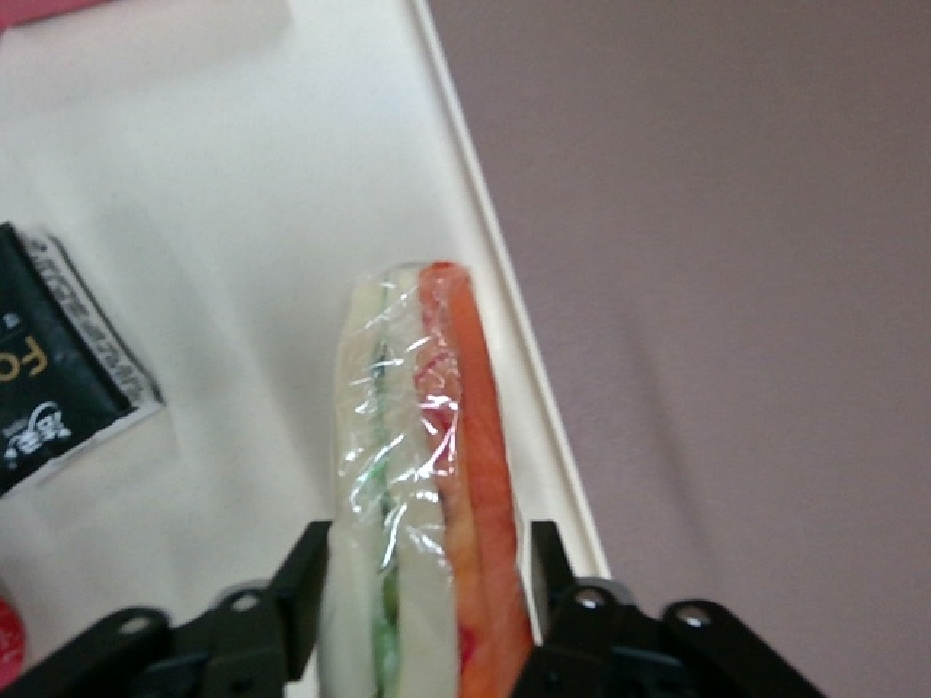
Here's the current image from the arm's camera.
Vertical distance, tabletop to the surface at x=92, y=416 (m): 0.028
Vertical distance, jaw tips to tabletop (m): 0.055
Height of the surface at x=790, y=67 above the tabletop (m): 0.000
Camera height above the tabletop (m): 0.209
